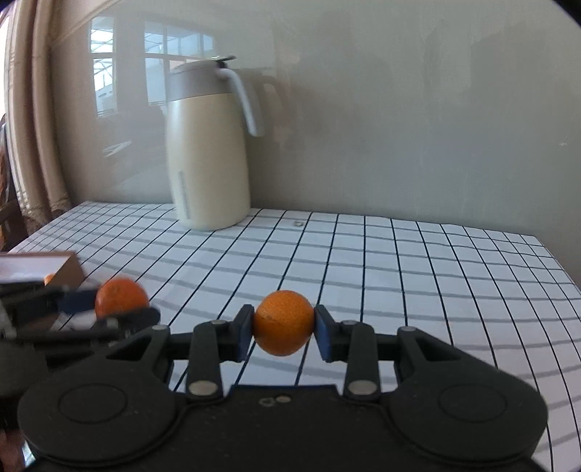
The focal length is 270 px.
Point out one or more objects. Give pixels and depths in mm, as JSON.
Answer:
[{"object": "lighter orange tangerine", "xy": [284, 322], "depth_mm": 120}]

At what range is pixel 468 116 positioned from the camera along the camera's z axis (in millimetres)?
335

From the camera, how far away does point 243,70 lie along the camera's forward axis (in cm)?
40.0

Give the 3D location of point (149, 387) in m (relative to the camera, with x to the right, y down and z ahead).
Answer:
(-0.032, 0.033, 0.052)

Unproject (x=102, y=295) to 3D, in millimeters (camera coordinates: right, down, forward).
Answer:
(-124, 33, 153)

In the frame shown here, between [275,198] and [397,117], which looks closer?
[397,117]

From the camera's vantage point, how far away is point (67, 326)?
0.24 metres

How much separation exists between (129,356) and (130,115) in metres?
0.62

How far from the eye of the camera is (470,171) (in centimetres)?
37.8

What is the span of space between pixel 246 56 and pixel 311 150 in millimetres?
211

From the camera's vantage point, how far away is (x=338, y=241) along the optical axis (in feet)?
1.27

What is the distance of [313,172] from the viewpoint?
1.517ft

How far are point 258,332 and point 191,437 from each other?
8.3cm

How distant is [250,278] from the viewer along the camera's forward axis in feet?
1.06

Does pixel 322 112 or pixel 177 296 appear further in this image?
pixel 322 112

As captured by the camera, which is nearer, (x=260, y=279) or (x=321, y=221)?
(x=260, y=279)

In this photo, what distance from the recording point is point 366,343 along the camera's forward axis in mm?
79

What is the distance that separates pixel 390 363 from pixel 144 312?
0.624 feet
